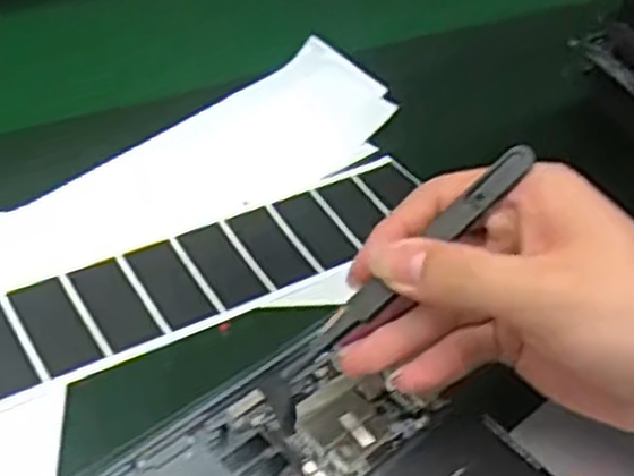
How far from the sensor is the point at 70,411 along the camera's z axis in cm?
34.3

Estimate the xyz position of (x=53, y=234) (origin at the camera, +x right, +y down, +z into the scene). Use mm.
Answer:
(-120, -2, 403)

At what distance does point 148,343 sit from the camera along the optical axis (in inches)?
14.66

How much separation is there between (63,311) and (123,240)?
4.7 cm

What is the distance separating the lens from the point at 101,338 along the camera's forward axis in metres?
0.372

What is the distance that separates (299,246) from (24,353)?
136mm

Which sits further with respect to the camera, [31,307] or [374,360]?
[31,307]

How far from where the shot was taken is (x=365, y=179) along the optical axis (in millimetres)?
471

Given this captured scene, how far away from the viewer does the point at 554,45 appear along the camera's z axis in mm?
537

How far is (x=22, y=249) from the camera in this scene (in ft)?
1.292

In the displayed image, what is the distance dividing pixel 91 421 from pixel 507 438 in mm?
161

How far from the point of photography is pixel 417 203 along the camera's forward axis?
1.017ft

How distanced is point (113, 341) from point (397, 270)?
141 mm

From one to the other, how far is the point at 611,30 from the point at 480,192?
25.1 cm

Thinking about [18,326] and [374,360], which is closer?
[374,360]

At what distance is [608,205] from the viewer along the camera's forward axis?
293 mm

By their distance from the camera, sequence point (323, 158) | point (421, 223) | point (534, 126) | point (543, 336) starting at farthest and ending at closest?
point (534, 126) → point (323, 158) → point (421, 223) → point (543, 336)

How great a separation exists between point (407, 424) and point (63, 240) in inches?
7.04

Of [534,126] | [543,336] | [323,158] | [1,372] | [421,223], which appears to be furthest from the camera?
[534,126]

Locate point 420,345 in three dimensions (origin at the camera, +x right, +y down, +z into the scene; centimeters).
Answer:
(3.6, 3.7, 30.3)

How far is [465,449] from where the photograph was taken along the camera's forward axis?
0.328m

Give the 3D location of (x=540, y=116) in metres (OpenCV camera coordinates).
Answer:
(0.143, -0.078, 0.559)
